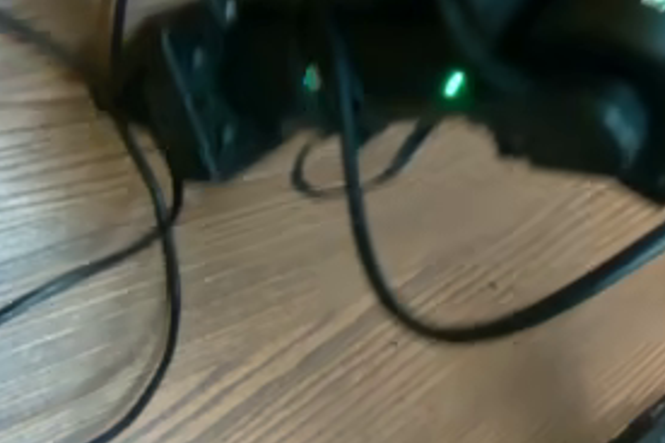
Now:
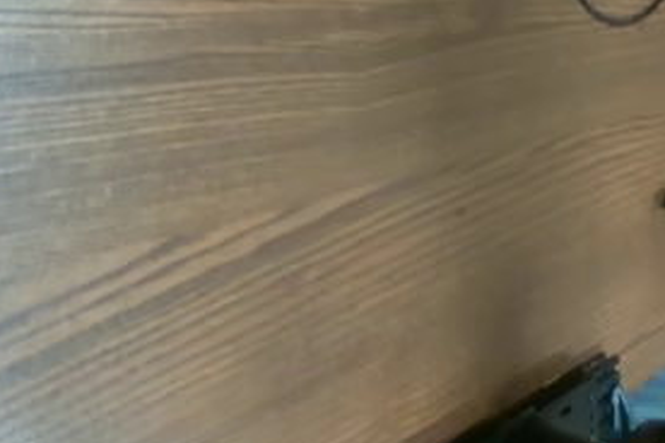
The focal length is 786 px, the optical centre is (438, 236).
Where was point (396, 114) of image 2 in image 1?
[411, 205]
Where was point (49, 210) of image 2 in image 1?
[98, 364]
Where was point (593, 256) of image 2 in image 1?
[637, 300]
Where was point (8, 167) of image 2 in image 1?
[55, 332]
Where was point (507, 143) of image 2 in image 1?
[526, 208]
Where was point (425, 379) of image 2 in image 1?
out of view
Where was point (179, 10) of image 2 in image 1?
hidden
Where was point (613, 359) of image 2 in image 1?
out of view
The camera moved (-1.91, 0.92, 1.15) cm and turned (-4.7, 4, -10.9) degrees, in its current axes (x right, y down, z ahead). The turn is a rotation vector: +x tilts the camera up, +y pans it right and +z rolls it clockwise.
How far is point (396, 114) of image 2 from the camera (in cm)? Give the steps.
In image 1: (411, 205)
Lens distortion: small
Corrected for the turn = (411, 205) rotated by (4.7, -4, 10.9) degrees = (368, 130)
Parallax in x = 368 - 396 = -28 px
Pixels from centre = 368 - 438 = -70 px
Depth = (focal length × move right - pixels from centre × move ahead) / parallax = (786 × (-1.91) - (-70) × 1.15) / (-28) = (-1501.26 - (-80.5)) / (-28) = -1420.76 / (-28) = 50.7 cm
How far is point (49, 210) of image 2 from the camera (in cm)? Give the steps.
In image 1: (98, 364)
Lens distortion: small
Corrected for the turn = (98, 364) rotated by (4.7, -4, 10.9) degrees = (21, 229)
Parallax in x = 21 - 49 = -28 px
Pixels from centre = 21 - 438 = -417 px
Depth = (focal length × move right - pixels from centre × move ahead) / parallax = (786 × (-1.91) - (-417) × 1.15) / (-28) = (-1501.26 - (-479.55)) / (-28) = -1021.71 / (-28) = 36.5 cm
